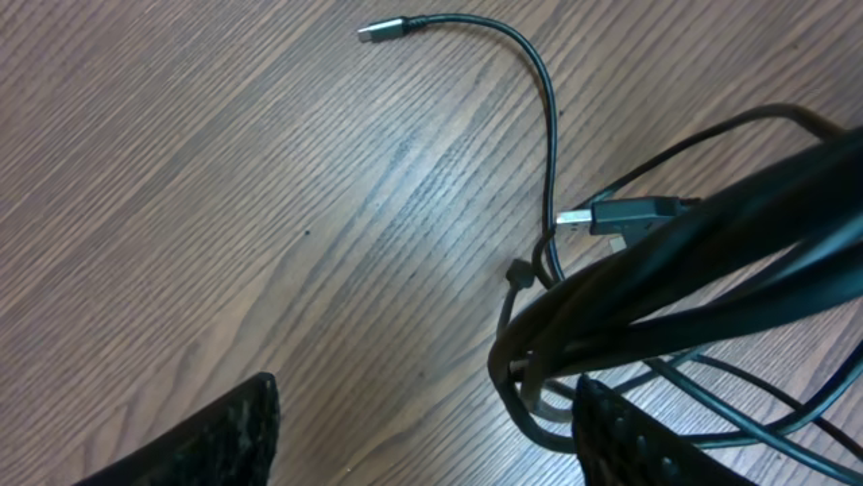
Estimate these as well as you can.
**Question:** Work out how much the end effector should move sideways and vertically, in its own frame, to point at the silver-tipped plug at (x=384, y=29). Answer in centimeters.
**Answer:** 3.0 to the left, 7.2 up

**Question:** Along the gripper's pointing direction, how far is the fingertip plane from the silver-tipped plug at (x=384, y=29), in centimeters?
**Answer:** 23.8

